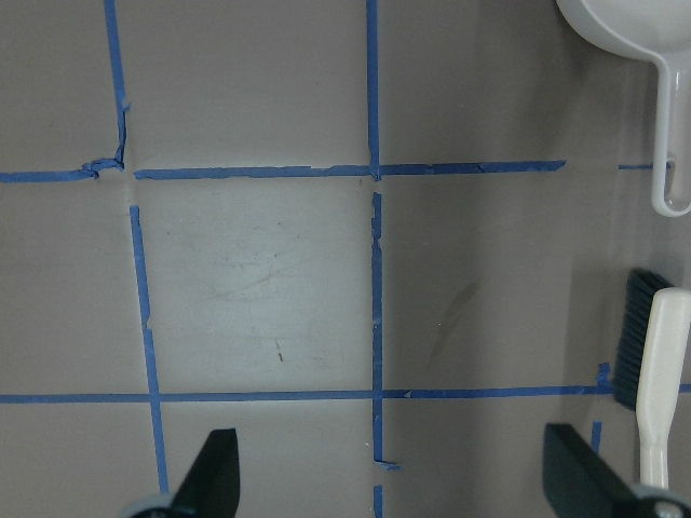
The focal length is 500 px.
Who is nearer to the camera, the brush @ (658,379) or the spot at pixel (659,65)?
the spot at pixel (659,65)
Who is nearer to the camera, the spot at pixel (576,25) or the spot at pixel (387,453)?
the spot at pixel (576,25)
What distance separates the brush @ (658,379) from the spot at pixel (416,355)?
23.0 cm
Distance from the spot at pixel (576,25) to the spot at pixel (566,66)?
4.0 cm
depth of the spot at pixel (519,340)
52.1 cm
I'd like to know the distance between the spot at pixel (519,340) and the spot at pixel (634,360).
11.6 cm
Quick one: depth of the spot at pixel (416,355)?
52.5 cm
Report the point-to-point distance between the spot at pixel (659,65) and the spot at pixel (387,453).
45.1 cm
